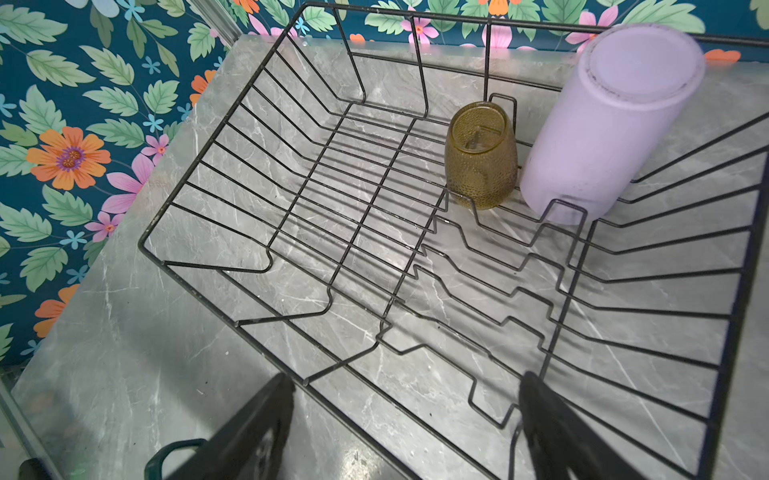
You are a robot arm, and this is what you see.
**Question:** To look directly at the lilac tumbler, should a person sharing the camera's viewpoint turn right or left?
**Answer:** Right

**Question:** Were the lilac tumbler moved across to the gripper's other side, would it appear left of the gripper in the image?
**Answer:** Yes

